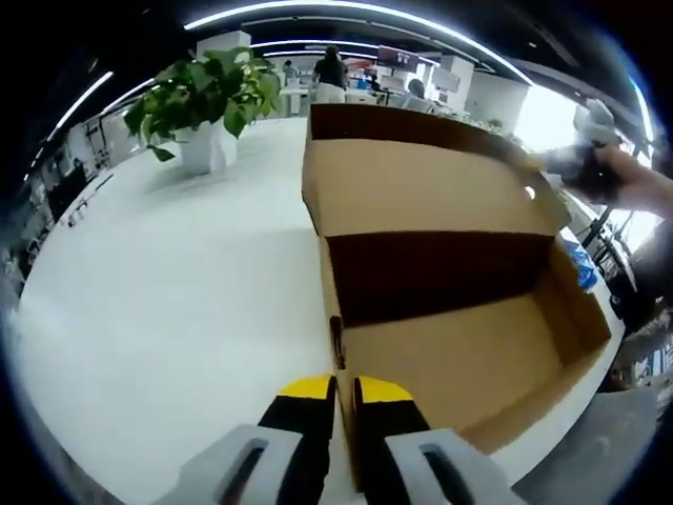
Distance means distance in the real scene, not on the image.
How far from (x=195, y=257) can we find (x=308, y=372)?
0.207m

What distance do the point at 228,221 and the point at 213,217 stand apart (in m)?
0.034

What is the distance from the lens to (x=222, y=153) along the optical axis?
1.249ft

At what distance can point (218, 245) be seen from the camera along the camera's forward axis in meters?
0.256

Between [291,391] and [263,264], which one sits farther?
[263,264]

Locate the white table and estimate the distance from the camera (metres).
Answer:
[179, 316], 0.186 metres

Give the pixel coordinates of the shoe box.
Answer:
[463,316]

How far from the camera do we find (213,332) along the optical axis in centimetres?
18.3

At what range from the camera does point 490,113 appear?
2.946 m

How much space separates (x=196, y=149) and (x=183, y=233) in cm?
22.4

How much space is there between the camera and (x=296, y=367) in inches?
6.90

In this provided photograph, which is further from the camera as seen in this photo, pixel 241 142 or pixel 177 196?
pixel 241 142

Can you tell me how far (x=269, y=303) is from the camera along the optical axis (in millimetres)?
213

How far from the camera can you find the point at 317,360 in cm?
18.2

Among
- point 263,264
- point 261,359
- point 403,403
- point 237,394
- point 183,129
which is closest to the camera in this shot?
point 403,403

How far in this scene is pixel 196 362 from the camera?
16.1cm

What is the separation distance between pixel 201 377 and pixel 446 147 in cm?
37.5

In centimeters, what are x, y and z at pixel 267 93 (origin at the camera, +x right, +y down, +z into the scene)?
(-16.7, -38.2, 32.9)

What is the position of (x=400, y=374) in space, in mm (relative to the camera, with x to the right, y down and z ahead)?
(46, 86, 173)
